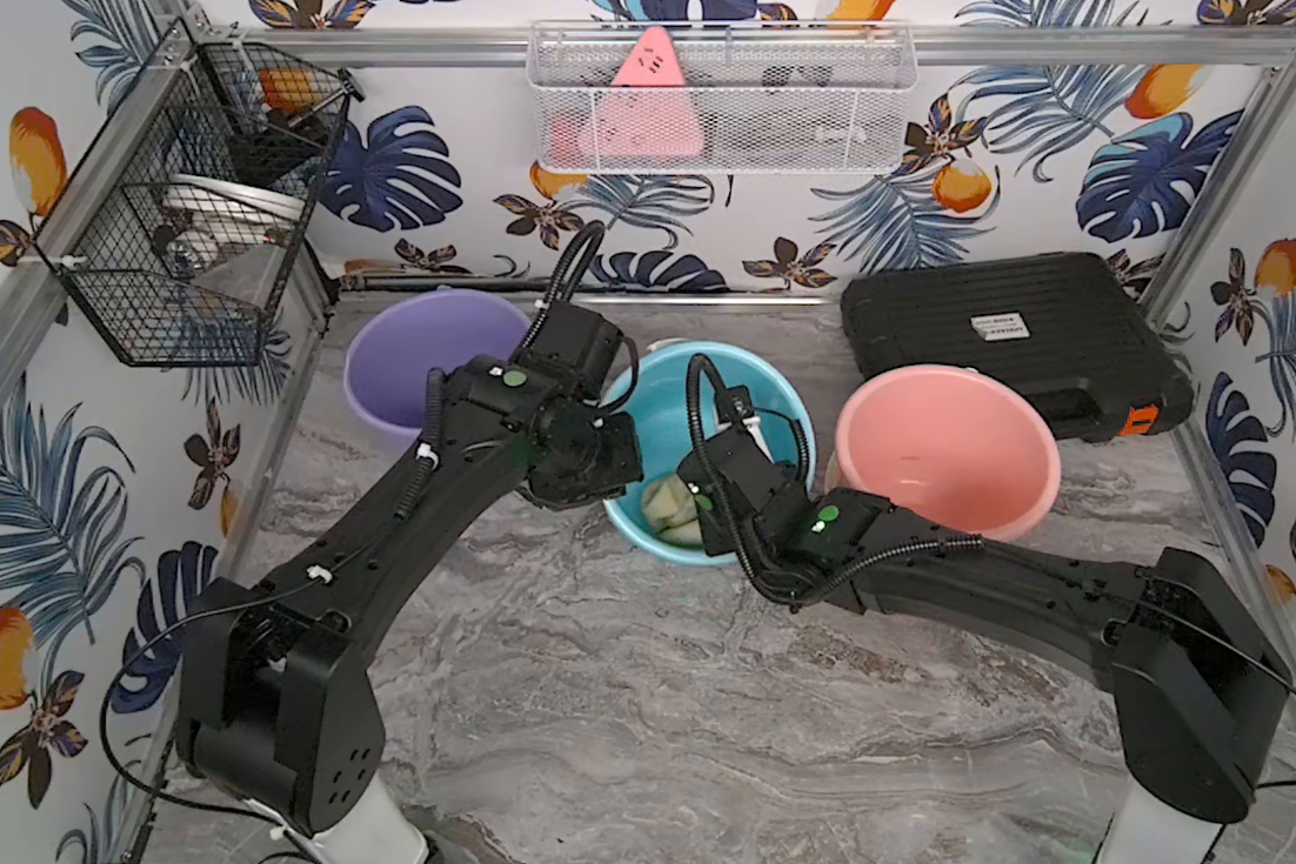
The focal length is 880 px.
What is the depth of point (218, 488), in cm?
103.9
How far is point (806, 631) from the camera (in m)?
0.937
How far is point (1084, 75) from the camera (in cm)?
99.8
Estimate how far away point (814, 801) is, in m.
0.832
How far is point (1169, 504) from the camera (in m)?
1.039
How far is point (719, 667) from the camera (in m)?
0.912
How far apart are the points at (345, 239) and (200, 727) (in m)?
0.892
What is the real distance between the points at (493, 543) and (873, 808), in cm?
48.7
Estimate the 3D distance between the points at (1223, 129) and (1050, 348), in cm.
32.8
